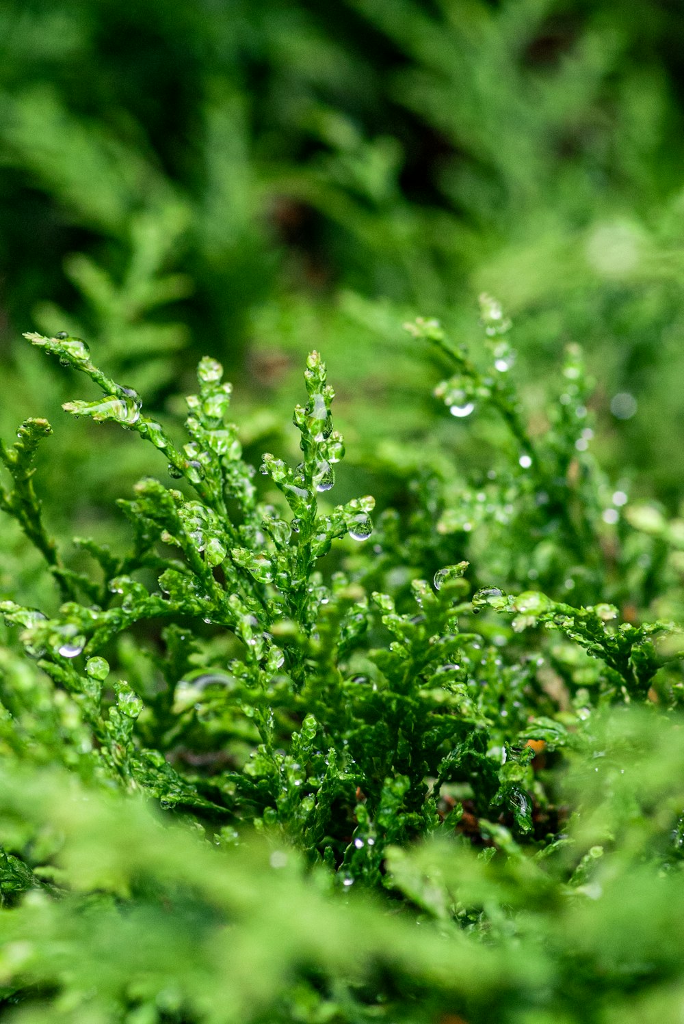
> Which of the spot at pixel (3, 796) and the spot at pixel (20, 503) is at the front, depth-wise? Reply in plain English.
Comparing how far the spot at pixel (3, 796) and the spot at pixel (20, 503) are from the camera, the nearer is the spot at pixel (3, 796).
> What's the distance from my viewpoint to the spot at pixel (217, 753)? Reply in plain English.
Seen from the camera, the spot at pixel (217, 753) lies at a depth of 21.3 cm.
> What distance is the thuja sprig at (306, 503) from the camera at? Reply in plain English.
The distance from the camera to the thuja sprig at (306, 503) is 17.7 cm.
